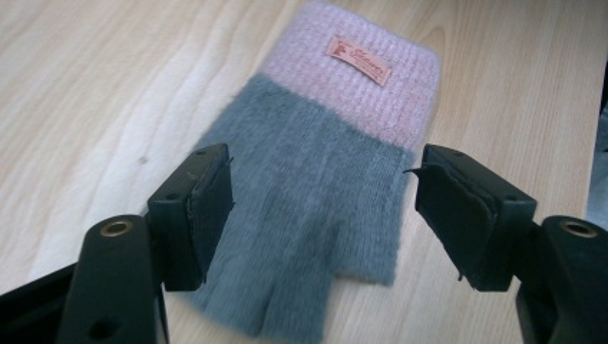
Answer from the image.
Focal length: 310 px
The z-distance from the camera to pixel (x=425, y=291) is 6 in.
The image puts the glove at (x=323, y=208) at a depth of 6 in.
The direct distance between pixel (x=532, y=261) and the glove at (x=323, y=208) works out to 4 in.
